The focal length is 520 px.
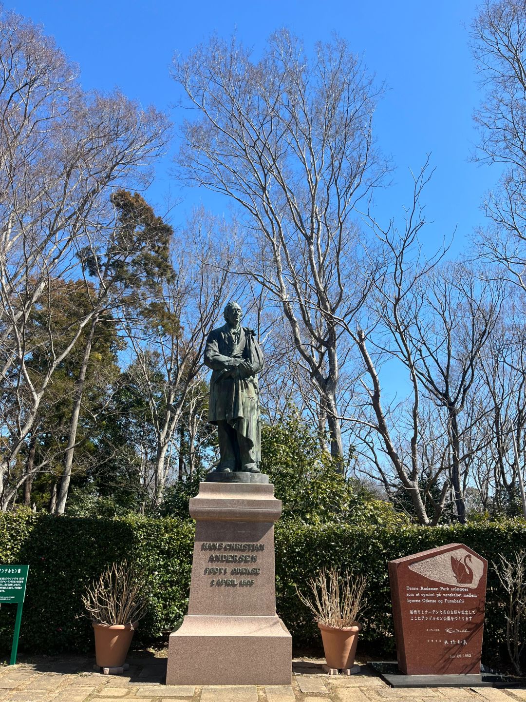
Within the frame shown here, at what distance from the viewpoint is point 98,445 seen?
24.0m

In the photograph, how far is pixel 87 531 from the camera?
7.80 meters

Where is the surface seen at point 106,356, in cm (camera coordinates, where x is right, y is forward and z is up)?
(-733, 2433, -24)

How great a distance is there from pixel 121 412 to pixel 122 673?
17.1m

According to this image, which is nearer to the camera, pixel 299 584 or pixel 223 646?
pixel 223 646

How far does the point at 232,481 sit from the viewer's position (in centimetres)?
664

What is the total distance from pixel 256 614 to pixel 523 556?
386cm

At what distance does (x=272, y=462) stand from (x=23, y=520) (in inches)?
187

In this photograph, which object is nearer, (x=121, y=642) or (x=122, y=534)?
(x=121, y=642)

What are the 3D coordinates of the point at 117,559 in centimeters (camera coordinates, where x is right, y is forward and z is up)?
(-216, 770, -309)

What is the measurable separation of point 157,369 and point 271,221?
10610 millimetres

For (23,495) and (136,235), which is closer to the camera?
(136,235)

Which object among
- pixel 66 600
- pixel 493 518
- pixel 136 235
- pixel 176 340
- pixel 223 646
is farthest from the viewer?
pixel 176 340

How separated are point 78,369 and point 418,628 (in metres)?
19.4

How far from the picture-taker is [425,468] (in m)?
15.1

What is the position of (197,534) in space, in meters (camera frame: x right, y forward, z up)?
(-0.79, 6.34, -2.23)

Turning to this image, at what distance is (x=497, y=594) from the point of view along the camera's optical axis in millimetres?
7223

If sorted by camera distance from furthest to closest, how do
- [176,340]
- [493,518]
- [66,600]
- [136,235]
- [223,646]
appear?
[176,340], [136,235], [493,518], [66,600], [223,646]

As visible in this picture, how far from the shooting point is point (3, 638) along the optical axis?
7.16 m

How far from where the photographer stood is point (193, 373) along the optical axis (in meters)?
19.7

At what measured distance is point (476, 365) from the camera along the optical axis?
17562mm

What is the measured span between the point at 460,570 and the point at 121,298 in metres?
16.1

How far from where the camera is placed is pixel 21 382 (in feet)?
54.3
